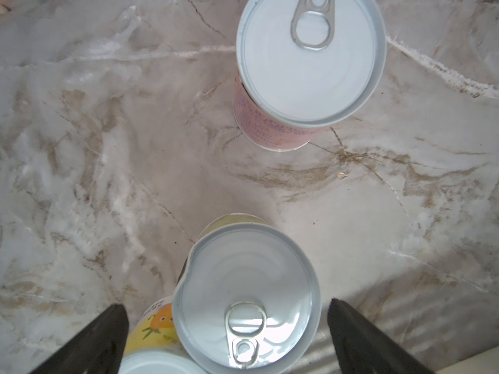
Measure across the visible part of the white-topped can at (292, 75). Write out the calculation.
Actual size ≈ 7.0 cm
Endpoints: (239, 75), (381, 75)
Size in the image = 381 − 239 = 142 px
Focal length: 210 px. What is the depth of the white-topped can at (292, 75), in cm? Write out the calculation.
Distance from the camera = focal length × actual size / size in the image = 210 × 7.0 / 142 = 10.4 cm
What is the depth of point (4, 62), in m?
0.163
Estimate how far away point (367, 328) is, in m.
0.074
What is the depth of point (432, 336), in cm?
16.6
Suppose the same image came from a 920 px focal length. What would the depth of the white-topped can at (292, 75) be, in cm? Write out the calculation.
Distance from the camera = focal length × actual size / size in the image = 920 × 7.0 / 142 = 45.4 cm
